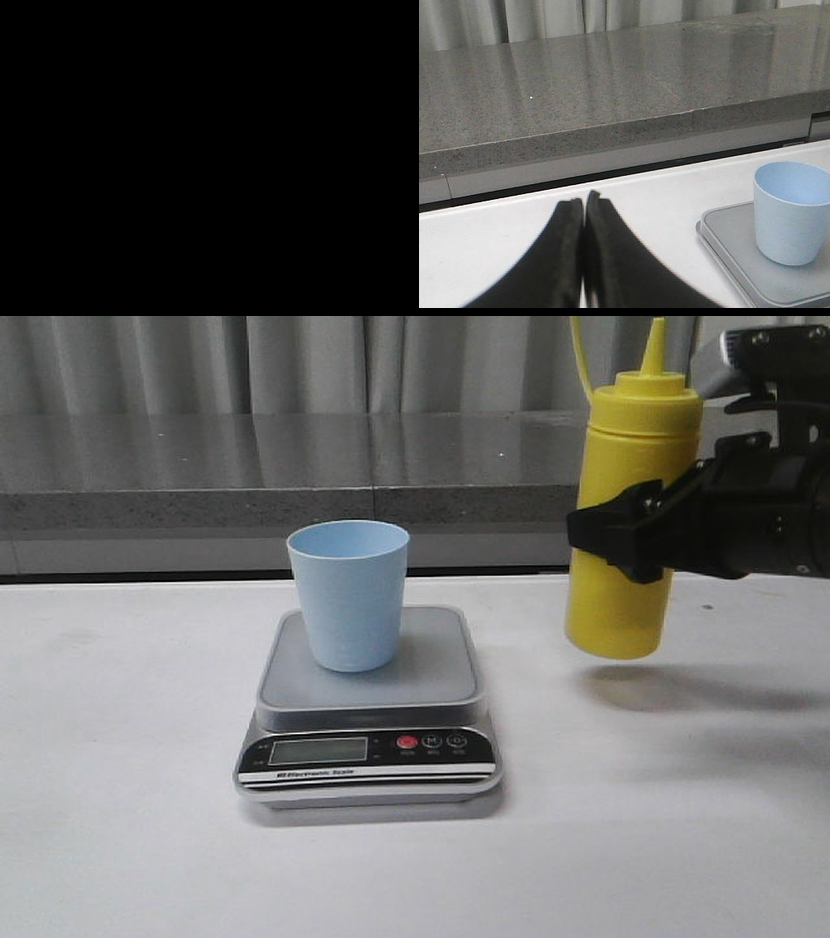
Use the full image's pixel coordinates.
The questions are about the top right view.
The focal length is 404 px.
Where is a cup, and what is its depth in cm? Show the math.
Pixel: (796, 212)
Edges: (798, 162), (798, 266)
Span in the image = 266 − 162 = 104 px
Actual span ≈ 10.2 cm
Distance from the camera = focal length × actual span ÷ span in the image = 404 × 10.2 ÷ 104 = 39.6 cm
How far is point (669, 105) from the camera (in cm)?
63.7
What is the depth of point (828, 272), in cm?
39.5
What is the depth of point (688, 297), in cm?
6.6
